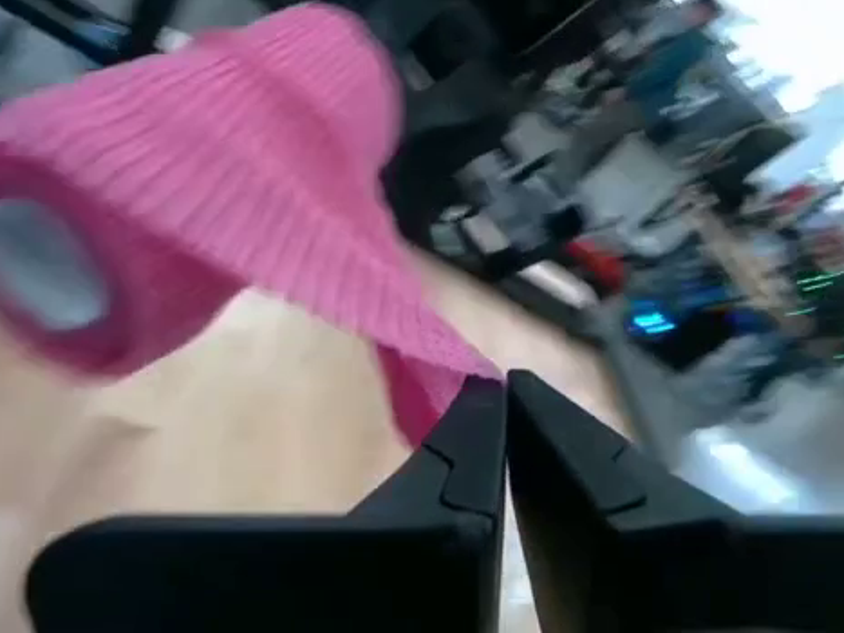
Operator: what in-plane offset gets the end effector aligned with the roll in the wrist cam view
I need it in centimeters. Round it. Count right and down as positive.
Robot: -6, -4
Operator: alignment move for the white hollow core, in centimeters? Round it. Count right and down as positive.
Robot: -8, -3
